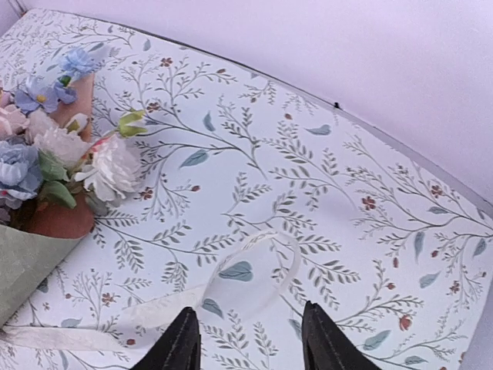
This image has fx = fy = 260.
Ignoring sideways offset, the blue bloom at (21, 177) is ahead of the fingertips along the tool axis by 10.0 centimeters.
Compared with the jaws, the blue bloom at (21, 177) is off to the left.
